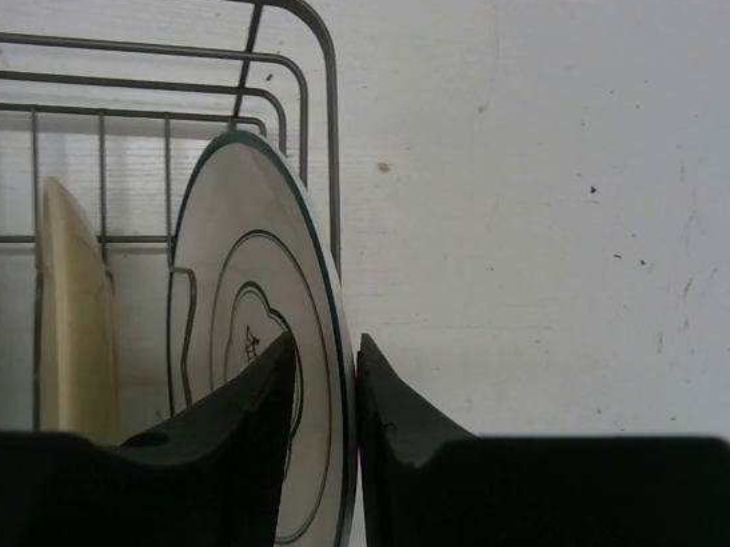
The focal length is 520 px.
Would you say the spot at (479,83) or the cream plate at (76,308) is farther from the camera?
A: the cream plate at (76,308) B: the spot at (479,83)
B
Give me the depth of the white plate at (240,283).
A: 203 mm B: 389 mm C: 106 mm D: 744 mm
A
What's the distance to the spot at (713,130) from the camera position?
A: 634 mm B: 1071 mm C: 375 mm D: 222 mm
C
How far back from the spot at (108,178) is the spot at (503,52) along the optical axis?
A: 61 mm B: 13 mm C: 28 mm
A
Estimate how far from the lens the spot at (104,3) is.
A: 454 mm B: 267 mm C: 92 mm D: 157 mm
B
Estimate the distance between the camera and the spot at (695,222).
A: 187 mm B: 744 mm C: 93 mm D: 372 mm
D
Is it more than 80 mm from the camera to the spot at (288,286)?
A: Yes B: No
A
